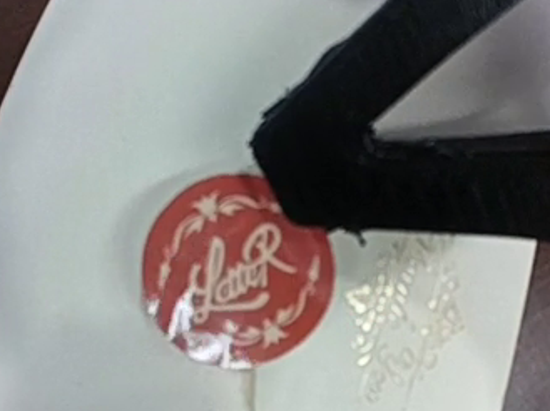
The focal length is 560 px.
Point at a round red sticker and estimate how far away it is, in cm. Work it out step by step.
Pixel: (239, 281)
Endpoints: (161, 212), (305, 336)
Size in pixels = √((305 - 161)² + (336 - 212)²) = 190 px
Actual size ≈ 3.2 cm
Depth = focal length × actual size / size in pixels = 560 × 3.2 / 190 = 9.4 cm
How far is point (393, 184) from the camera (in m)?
0.074
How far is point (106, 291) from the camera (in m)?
0.092
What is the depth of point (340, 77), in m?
0.068
